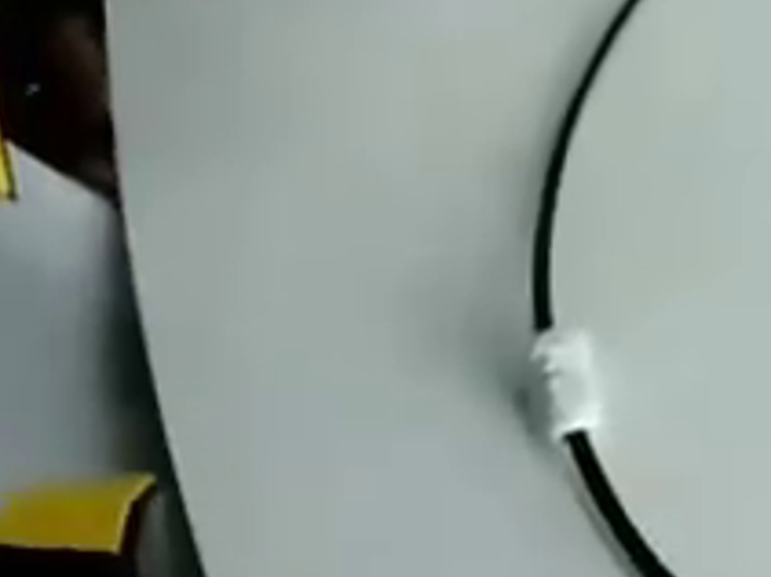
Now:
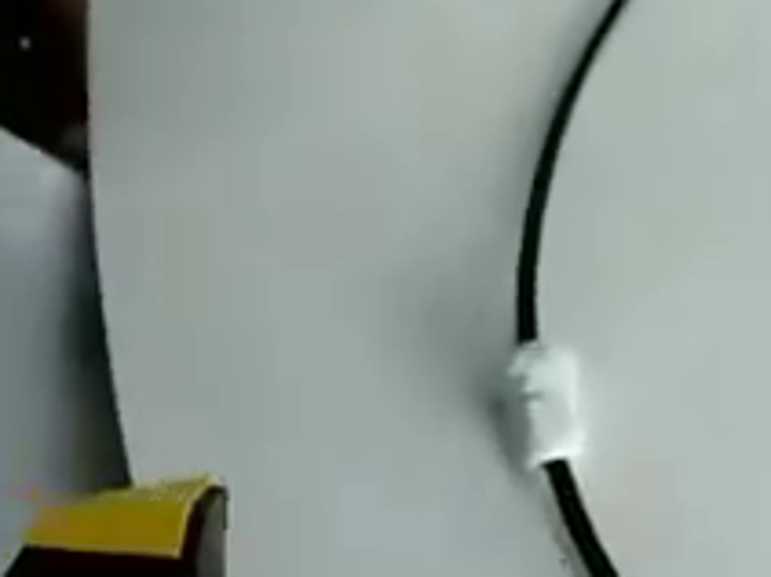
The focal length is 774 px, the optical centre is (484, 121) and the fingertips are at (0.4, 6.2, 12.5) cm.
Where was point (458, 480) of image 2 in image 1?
[484, 457]
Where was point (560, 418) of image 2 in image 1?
[578, 392]
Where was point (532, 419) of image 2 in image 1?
[552, 395]
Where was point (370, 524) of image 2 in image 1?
[406, 502]
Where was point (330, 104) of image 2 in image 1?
[349, 129]
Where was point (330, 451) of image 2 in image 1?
[365, 438]
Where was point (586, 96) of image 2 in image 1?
[587, 116]
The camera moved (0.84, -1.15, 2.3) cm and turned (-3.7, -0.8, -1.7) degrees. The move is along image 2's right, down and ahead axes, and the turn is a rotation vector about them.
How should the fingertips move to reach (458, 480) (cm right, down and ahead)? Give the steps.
Same point in image 1: (484, 457)
Lens distortion: significant, but it mostly cancels in the depth
With the camera's turn undone = (484, 457) rotated by (3.7, 0.8, 1.7) degrees = (486, 399)
Disparity in y = 399 − 480 = -81 px
Pixels from centre = 399 − 121 = 278 px
Depth = (focal length × move down − pixels from centre × move ahead) / disparity = (774 × (-1.15) − 278 × 2.3) / (-81) = (-890.1 − 639.4) / (-81) = -1529.5 / (-81) = 18.9 cm
Right of the camera ≈ -0.7 cm
Down from the camera ≈ 9.5 cm
Offset = (right, down, depth) − fingertips = (-0.7, 9.5, 18.9) − (0.4, 6.2, 12.5) = (-1.1, 3.3, 6.4) cm
If I closed now, would that point be between the fingertips? no
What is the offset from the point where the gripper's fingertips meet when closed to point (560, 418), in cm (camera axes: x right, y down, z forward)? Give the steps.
Same point in image 1: (578, 392)
Lens distortion: significant, but it mostly cancels in the depth
With the camera's turn undone = (578, 392) rotated by (3.7, 0.8, 1.7) degrees = (580, 340)
Disparity in y = 340 − 418 = -78 px
Pixels from centre = 340 − 121 = 219 px
Depth = (focal length × move down − pixels from centre × move ahead) / disparity = (774 × (-1.15) − 219 × 2.3) / (-78) = (-890.1 − 503.7) / (-78) = -1393.8 / (-78) = 17.9 cm
Right of the camera ≈ 1.9 cm
Down from the camera ≈ 7.2 cm
Offset = (right, down, depth) − fingertips = (1.9, 7.2, 17.9) − (0.4, 6.2, 12.5) = (1.5, 1.0, 5.4) cm
If I closed now, would that point be between the fingertips? no
